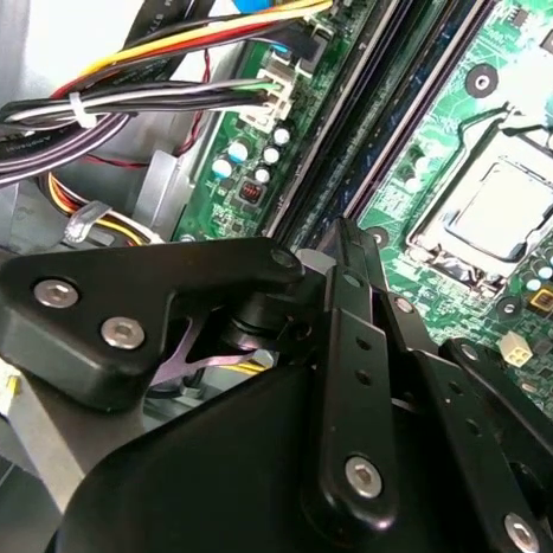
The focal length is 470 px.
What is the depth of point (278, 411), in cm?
7.6
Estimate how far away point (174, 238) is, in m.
0.217
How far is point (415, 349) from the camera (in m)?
0.109
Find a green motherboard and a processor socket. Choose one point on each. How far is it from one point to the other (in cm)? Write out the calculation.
Green motherboard: at (531, 212), depth ≈ 19.4 cm
Processor socket: at (507, 188), depth ≈ 19.0 cm
Offset in the image plane ≈ 1.5 cm
Depth offset = 19.4 - 19.0 = 0.4 cm
Straight-line distance = √(offset in the image plane² + depth offset²) = √(1.5² + 0.4²) = 1.6 cm
